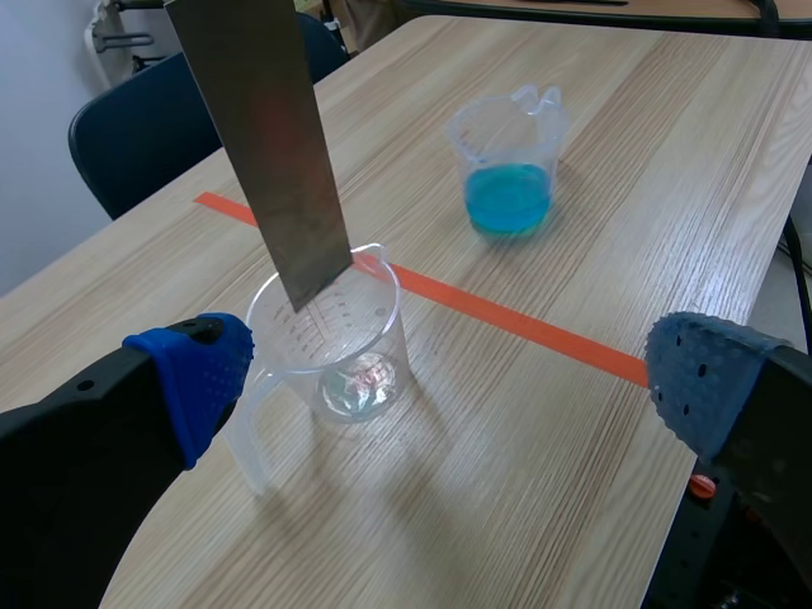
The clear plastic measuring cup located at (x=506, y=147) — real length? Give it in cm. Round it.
It comes to about 12 cm.
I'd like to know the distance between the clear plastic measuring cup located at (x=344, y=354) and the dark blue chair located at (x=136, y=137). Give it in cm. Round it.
That's roughly 47 cm.
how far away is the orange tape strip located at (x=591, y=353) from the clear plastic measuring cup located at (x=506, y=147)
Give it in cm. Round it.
About 21 cm.
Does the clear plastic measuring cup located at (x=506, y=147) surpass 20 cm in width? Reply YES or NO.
NO
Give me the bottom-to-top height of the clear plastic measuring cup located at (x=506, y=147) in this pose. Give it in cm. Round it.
It's 8 cm tall.
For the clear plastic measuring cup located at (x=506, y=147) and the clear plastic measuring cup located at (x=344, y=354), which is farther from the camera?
The clear plastic measuring cup located at (x=506, y=147) is more distant.
